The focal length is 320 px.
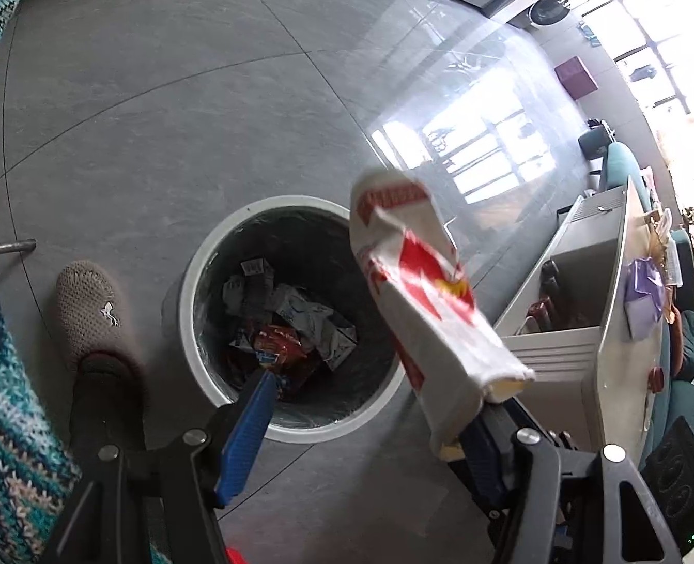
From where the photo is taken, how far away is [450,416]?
85 mm

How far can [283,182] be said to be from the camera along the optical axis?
604 millimetres

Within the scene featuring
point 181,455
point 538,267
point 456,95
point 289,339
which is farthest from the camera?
point 456,95

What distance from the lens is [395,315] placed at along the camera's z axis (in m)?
0.110

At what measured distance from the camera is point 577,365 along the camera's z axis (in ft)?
1.229

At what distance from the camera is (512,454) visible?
0.212 feet

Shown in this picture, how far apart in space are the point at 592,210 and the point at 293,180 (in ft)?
3.436

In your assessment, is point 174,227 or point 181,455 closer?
point 181,455

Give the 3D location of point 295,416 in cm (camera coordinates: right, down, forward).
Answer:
(-5.5, 14.1, 31.0)

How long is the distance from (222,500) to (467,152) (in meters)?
1.089

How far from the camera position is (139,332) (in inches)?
17.04

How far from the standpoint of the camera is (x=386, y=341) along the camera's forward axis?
365 mm

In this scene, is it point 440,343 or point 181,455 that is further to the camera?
point 440,343

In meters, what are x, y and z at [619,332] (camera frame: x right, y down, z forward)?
(0.447, 0.080, 0.375)

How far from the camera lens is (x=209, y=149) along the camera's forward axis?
0.541 metres

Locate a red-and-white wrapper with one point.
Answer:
(428, 284)

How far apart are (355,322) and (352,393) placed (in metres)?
0.102

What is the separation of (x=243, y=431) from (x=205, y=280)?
0.236m
